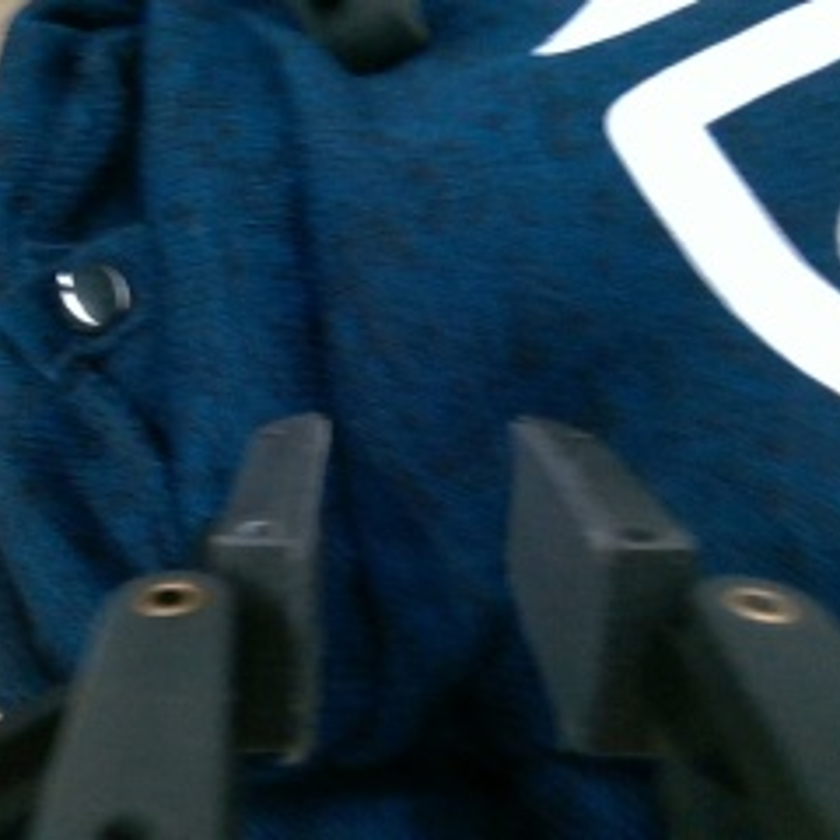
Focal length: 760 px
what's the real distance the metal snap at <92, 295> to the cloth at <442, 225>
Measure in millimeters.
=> Approx. 68 millimeters
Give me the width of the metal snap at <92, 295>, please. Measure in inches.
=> Approx. 0.5 inches
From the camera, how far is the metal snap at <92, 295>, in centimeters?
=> Approx. 14.5 centimeters
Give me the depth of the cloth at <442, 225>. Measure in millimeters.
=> Approx. 147 millimeters
